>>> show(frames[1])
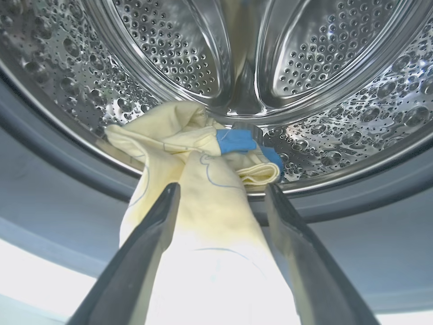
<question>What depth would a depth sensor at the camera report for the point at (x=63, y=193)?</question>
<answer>0.155 m</answer>
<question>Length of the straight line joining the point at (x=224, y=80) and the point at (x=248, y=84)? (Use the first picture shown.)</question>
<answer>0.048 m</answer>
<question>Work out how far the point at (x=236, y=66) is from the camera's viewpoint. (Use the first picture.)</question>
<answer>0.393 m</answer>
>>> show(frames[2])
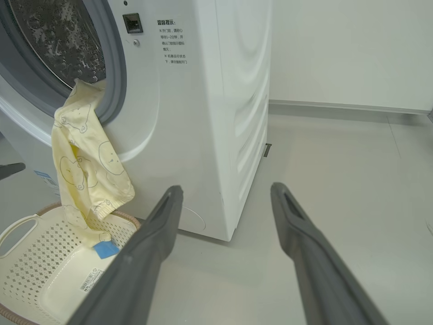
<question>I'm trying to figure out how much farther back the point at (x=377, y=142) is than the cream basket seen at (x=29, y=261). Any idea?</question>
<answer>0.261 m</answer>
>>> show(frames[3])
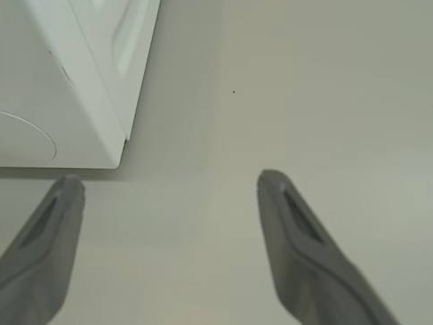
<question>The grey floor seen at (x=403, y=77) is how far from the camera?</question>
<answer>0.531 m</answer>
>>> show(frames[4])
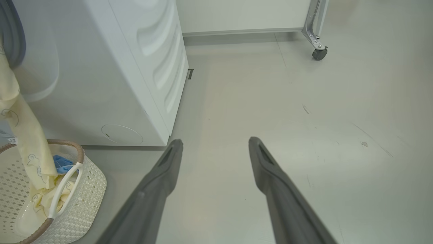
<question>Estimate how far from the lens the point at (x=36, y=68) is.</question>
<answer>0.315 m</answer>
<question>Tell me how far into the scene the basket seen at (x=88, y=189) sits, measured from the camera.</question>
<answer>0.377 m</answer>
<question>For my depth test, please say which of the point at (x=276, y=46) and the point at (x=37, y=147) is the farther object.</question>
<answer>the point at (x=276, y=46)</answer>
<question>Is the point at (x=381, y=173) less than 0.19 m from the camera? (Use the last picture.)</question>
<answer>nope</answer>
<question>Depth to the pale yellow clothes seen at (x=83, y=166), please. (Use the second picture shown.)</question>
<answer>0.477 m</answer>
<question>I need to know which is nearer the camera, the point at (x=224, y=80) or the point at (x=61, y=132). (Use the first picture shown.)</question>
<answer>the point at (x=61, y=132)</answer>
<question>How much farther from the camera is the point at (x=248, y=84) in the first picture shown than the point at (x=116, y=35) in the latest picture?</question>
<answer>0.133 m</answer>
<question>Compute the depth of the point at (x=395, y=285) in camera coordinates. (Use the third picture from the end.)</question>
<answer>0.432 m</answer>
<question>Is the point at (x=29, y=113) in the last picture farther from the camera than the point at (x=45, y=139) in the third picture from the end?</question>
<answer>nope</answer>
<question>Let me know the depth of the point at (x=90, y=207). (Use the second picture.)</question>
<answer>0.496 m</answer>
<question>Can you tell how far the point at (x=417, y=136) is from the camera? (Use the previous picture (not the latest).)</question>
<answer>0.489 m</answer>
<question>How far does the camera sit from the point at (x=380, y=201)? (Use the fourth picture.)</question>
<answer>0.392 m</answer>
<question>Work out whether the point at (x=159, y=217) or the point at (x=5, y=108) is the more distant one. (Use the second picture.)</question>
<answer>the point at (x=5, y=108)</answer>
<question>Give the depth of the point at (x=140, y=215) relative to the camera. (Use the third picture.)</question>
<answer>0.475 m</answer>
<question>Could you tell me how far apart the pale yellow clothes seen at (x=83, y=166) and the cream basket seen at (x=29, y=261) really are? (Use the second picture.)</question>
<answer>0.252 m</answer>
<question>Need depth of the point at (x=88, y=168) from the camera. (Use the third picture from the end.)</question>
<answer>0.475 m</answer>
